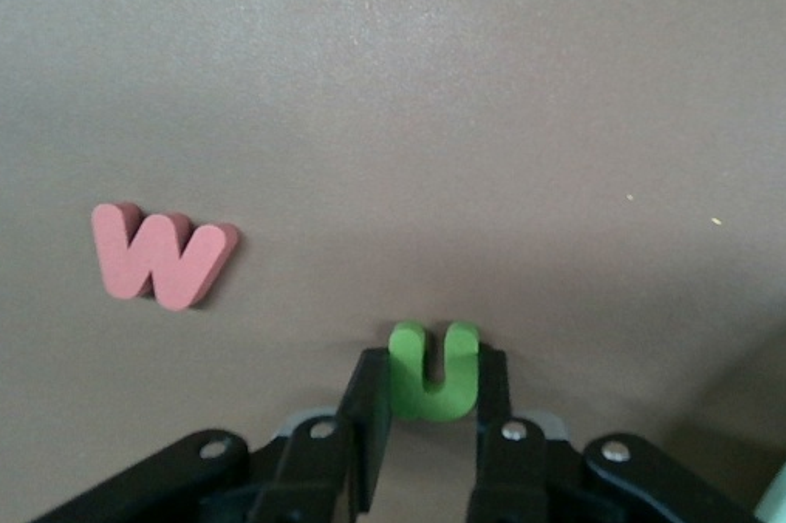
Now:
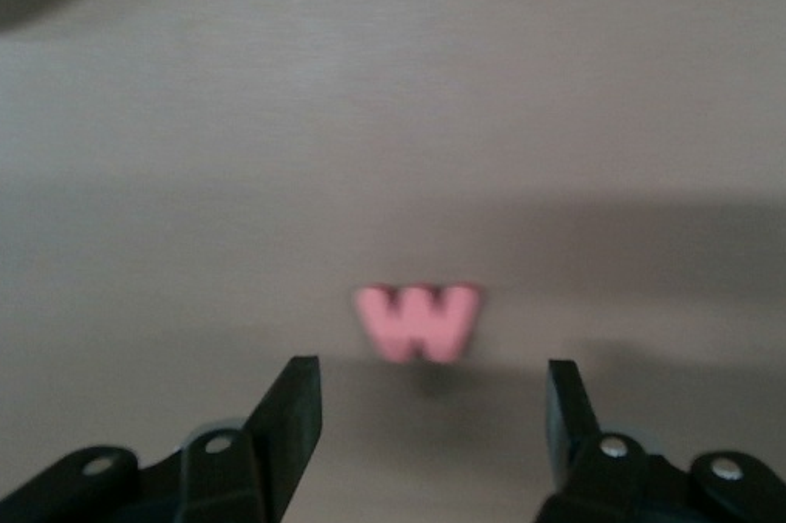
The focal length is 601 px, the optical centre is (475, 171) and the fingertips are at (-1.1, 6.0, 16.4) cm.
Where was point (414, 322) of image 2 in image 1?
[156, 257]
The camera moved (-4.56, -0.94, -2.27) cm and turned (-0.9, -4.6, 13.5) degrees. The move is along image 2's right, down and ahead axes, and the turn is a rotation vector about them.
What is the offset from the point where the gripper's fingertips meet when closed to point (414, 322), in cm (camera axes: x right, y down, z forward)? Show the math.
Same point in image 1: (156, 257)
Lens distortion: small
With the camera's turn undone = (156, 257) rotated by (0.9, 4.6, -13.5) degrees = (242, 308)
Parallax in x = 242 - 414 = -172 px
Pixels from centre = 242 - 475 = -233 px
Depth = (focal length * move right - pixels from centre * move ahead) / parallax = (601 * (-4.56) - (-233) * (-2.27)) / (-172) = (-2740.56 - 528.91) / (-172) = -3269.47 / (-172) = 19.0 cm
Right of the camera = (x - centre x) * depth / focal length = (414 - 475) * 19.0 / 601 = -1.9 cm
Down from the camera = (y - centre y) * depth / focal length = (322 - 171) * 19.0 / 601 = 4.8 cm
From the fingertips = (right, down, depth) - fingertips = (-1.9, 4.8, 19.0) - (-1.1, 6.0, 16.4) = (-0.8, -1.2, 2.6) cm
Between the fingers? no
